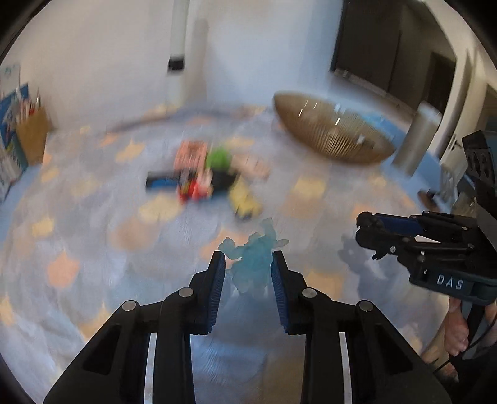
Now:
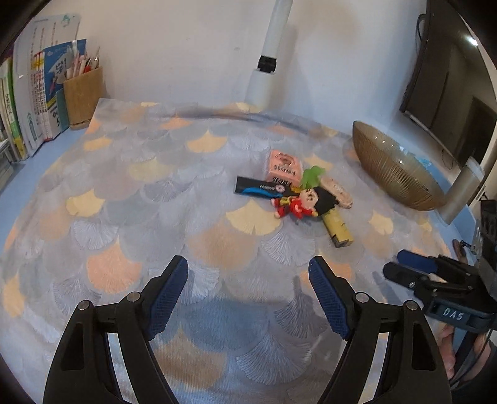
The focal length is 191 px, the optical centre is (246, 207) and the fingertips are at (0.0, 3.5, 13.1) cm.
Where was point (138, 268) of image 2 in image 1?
[76, 265]
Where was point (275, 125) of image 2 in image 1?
[194, 117]
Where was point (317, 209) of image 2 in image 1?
[215, 186]
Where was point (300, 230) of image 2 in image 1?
[203, 209]
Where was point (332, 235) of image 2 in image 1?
[236, 209]
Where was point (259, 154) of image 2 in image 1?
[172, 149]
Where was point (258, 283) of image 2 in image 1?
[159, 262]
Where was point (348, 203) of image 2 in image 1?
[264, 174]
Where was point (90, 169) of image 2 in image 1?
[46, 197]
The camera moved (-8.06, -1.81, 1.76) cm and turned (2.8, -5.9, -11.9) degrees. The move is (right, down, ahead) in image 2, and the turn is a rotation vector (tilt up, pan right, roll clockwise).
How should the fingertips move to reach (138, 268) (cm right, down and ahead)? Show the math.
Same point in image 1: (76, 265)
Lens distortion: too large to triangulate
Depth ≈ 12.6 cm
Right of the camera ≈ -8.3 cm
Down from the camera ≈ 4.7 cm
From the fingertips = (right, down, depth) - fingertips = (-8.3, 4.7, 12.6) - (0.0, 3.5, 13.1) = (-8.3, 1.2, -0.5) cm
If I closed now, would that point be between the fingertips? no
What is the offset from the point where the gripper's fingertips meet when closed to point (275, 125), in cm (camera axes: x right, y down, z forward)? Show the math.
Same point in image 1: (194, 117)
Lens distortion: too large to triangulate
Depth ≈ 32.0 cm
Right of the camera ≈ 5.3 cm
Down from the camera ≈ -14.8 cm
From the fingertips = (right, down, depth) - fingertips = (5.3, -14.8, 32.0) - (0.0, 3.5, 13.1) = (5.3, -18.3, 18.9) cm
If I closed now, would that point be between the fingertips? no
